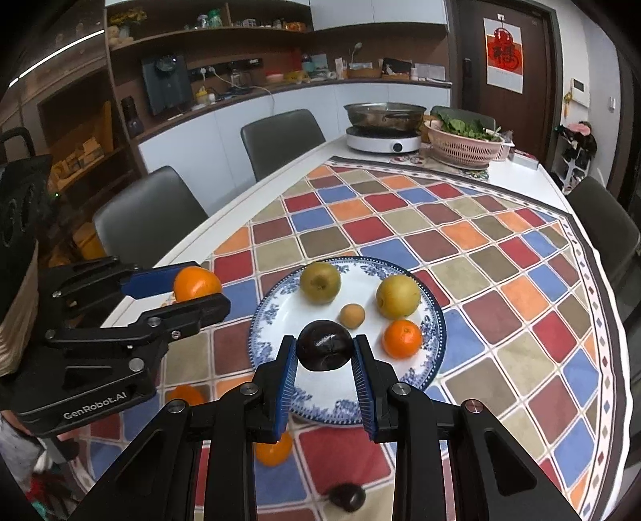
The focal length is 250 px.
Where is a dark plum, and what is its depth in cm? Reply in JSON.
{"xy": [325, 346], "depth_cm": 10.9}
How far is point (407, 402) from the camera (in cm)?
6.8
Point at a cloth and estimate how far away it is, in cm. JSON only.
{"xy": [344, 454], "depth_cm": 17.9}
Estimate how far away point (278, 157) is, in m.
0.833
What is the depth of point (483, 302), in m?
0.272
